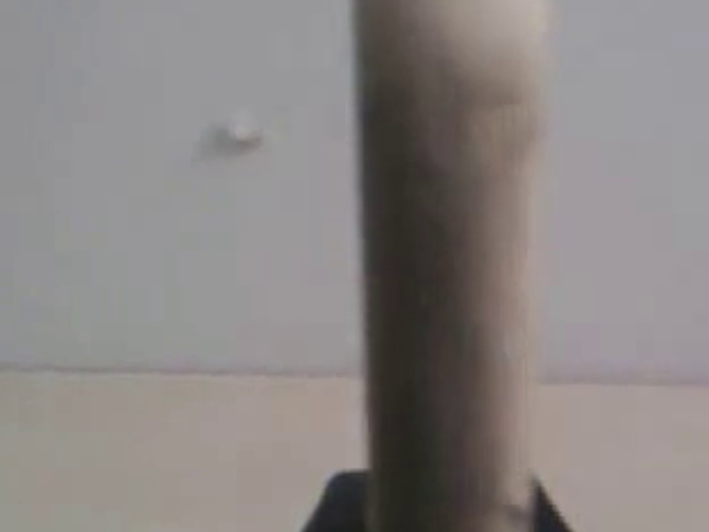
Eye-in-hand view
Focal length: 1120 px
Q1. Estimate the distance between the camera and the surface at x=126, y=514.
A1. roughly 18.6 inches

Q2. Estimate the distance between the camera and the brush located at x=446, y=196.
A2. roughly 2.5 inches

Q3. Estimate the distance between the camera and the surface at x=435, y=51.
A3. roughly 2.4 inches

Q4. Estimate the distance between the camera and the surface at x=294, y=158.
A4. roughly 19.5 inches

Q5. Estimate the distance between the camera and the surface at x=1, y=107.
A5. roughly 20.1 inches

